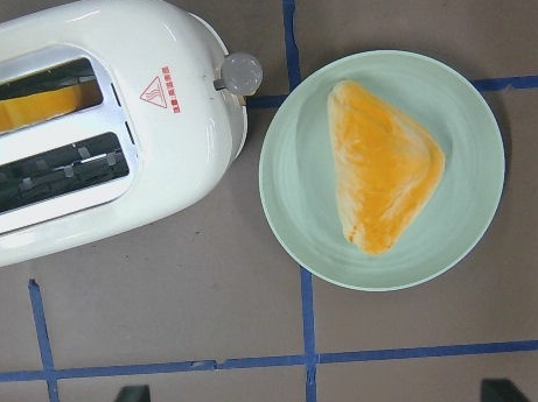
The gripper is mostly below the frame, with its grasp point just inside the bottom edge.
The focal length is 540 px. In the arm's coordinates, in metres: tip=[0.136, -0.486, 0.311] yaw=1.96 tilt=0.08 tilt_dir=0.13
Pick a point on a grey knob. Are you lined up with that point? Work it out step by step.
Grey knob: pixel (240, 69)
Where the gripper would land: (293, 207)
Offset right in the image ~ -0.032 m
Offset up in the image ~ 0.106 m
Image right, in the arm's axes = (cos(yaw), sin(yaw)) = (cos(1.96), sin(1.96)) = (-0.379, 0.925)
Image up, in the arm's axes = (-sin(yaw), cos(yaw)) = (-0.925, -0.379)
Move = offset right * image right + offset up * image up = -0.032 * (-0.379, 0.925) + 0.106 * (-0.925, -0.379) = (-0.086, -0.070) m
Target = tip + move = (0.136, -0.486) + (-0.086, -0.070) = (0.050, -0.556) m
Distance to move = sqrt((-0.086)**2 + (-0.070)**2) = 0.111 m
Lined up (within 0.02 m)? 0.111 >= 0.02, so no
